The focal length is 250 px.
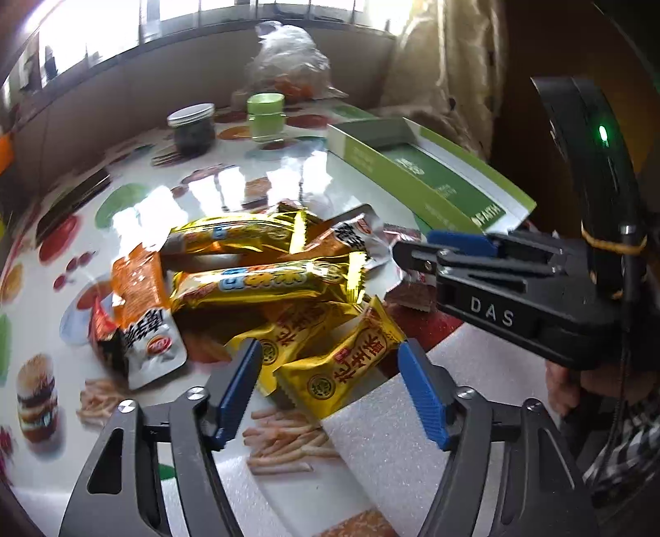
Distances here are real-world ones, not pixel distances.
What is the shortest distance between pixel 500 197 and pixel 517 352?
0.217m

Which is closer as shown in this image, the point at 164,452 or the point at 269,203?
the point at 164,452

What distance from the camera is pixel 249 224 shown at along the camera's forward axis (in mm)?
153

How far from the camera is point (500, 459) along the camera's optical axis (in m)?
0.102

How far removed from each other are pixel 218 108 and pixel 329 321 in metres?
0.570

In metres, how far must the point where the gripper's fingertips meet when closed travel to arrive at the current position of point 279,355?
0.028

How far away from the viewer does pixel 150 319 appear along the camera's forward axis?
0.140 m

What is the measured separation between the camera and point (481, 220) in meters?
0.240

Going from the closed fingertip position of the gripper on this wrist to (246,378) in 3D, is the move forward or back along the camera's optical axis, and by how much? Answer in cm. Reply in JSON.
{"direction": "back", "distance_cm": 4.3}

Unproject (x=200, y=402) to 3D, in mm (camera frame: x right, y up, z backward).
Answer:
(-41, -40, -66)

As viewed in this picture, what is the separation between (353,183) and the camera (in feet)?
0.850

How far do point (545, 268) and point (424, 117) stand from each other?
0.675 meters

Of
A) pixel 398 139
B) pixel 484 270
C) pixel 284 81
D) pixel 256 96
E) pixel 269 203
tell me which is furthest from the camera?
pixel 284 81

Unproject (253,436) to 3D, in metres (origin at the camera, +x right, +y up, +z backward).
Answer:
(-0.041, -0.087, -0.116)

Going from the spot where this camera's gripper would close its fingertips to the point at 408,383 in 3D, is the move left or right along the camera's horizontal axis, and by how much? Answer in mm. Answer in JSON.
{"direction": "right", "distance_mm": 33}

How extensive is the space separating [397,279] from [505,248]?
84 millimetres

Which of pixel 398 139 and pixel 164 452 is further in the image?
pixel 398 139

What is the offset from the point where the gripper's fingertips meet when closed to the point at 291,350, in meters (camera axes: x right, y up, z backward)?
(-0.020, -0.005, -0.002)

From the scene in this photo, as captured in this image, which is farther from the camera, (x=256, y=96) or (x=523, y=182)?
(x=523, y=182)

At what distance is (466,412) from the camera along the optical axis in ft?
0.199

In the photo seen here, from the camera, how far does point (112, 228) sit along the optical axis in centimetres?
19.9

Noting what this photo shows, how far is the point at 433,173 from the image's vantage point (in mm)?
289

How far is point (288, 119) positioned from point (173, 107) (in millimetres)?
305

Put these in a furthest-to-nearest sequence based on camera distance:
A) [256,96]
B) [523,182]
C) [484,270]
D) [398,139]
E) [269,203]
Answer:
[523,182]
[398,139]
[256,96]
[269,203]
[484,270]

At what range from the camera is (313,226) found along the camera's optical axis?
188 millimetres

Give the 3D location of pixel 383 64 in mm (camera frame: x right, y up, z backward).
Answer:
(172, 670, -575)

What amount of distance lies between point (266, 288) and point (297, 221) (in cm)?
5.1
